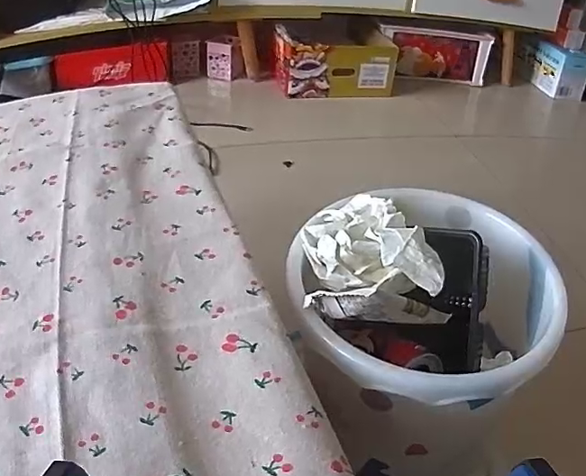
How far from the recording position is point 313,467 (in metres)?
0.22

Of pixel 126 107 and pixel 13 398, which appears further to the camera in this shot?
pixel 126 107

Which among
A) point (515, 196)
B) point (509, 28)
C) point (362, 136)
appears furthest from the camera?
point (509, 28)

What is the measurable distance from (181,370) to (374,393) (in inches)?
4.34

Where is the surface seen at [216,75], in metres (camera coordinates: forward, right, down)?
(1.370, -0.193, -0.418)

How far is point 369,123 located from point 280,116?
198 mm

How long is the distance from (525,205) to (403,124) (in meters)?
0.35

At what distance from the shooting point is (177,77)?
135.5cm

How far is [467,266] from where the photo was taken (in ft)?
1.12

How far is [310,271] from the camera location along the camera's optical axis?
36.4cm

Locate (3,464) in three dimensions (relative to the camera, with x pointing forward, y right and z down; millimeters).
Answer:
(207, -130, 96)

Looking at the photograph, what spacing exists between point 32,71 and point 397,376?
122.2 centimetres

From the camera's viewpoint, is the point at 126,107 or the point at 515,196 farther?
the point at 515,196

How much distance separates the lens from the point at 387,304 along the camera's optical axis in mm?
328

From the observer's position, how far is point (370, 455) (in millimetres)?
364

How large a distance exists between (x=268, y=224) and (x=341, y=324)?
57.3 cm

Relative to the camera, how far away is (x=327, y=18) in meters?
1.40

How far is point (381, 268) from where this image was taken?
337 mm

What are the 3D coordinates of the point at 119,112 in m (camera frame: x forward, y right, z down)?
(0.481, -0.156, -0.117)

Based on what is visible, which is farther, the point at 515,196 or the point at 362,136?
the point at 362,136

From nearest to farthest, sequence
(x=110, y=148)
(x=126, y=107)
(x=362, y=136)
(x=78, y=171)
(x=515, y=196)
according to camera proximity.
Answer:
(x=78, y=171) < (x=110, y=148) < (x=126, y=107) < (x=515, y=196) < (x=362, y=136)

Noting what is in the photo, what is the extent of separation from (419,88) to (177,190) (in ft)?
3.87

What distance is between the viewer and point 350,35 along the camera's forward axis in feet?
4.75
